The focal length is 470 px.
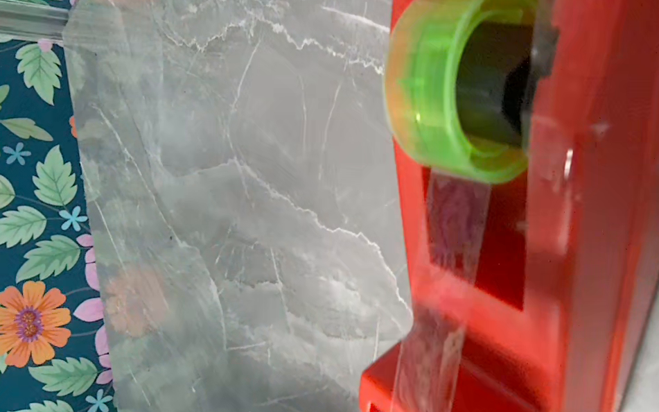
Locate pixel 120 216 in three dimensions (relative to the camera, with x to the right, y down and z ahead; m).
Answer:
(-0.224, 0.012, 0.570)

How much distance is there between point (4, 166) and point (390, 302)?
26.92 inches

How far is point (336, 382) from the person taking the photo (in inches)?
10.28

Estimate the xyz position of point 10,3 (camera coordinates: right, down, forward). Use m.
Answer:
(-0.406, -0.248, 0.703)

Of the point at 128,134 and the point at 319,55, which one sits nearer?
the point at 319,55

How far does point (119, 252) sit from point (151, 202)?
0.473ft

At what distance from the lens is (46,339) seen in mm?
728

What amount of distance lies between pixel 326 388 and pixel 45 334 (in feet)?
1.97

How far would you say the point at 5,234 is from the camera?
2.344ft

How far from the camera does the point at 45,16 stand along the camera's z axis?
72.9 cm

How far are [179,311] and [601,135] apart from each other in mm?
429

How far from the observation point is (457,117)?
0.285 feet

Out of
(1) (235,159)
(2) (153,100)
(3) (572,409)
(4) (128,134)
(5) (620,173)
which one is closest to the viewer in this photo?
(5) (620,173)

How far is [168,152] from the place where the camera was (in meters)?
0.43

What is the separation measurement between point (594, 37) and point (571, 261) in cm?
4.0

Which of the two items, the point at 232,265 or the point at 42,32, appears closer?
the point at 232,265

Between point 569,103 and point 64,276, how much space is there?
0.79 meters

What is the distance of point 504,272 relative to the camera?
108 mm

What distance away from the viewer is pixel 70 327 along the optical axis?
74.3 cm

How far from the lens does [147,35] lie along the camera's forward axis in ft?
1.45

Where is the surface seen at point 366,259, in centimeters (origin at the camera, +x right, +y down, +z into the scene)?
(2.0, 2.5, 22.9)

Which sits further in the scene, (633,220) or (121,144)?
(121,144)

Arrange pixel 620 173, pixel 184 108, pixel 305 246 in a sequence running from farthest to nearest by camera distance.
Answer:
pixel 184 108 → pixel 305 246 → pixel 620 173
